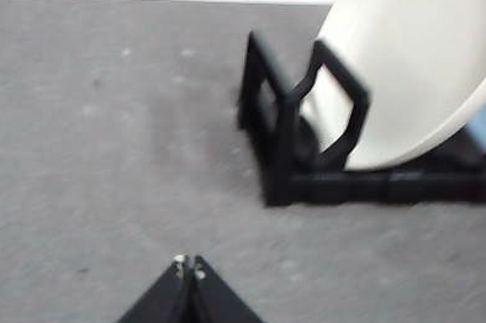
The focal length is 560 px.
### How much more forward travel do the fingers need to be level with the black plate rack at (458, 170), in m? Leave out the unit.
0.250

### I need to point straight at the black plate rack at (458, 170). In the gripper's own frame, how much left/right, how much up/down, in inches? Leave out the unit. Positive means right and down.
[7.4, 2.8]

